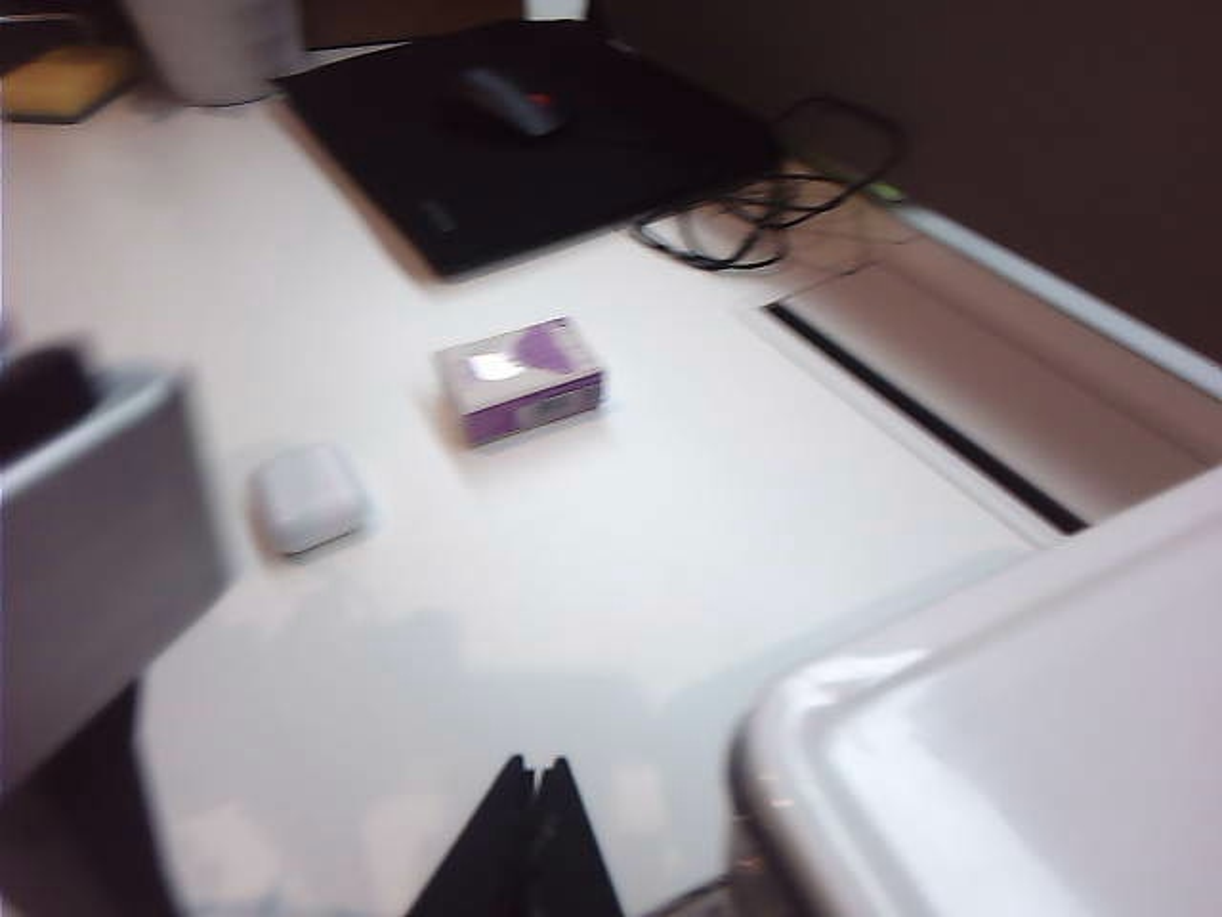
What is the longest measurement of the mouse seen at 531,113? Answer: Looks like 8.9 cm.
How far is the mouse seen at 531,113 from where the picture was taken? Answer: 62.8 cm from the camera.
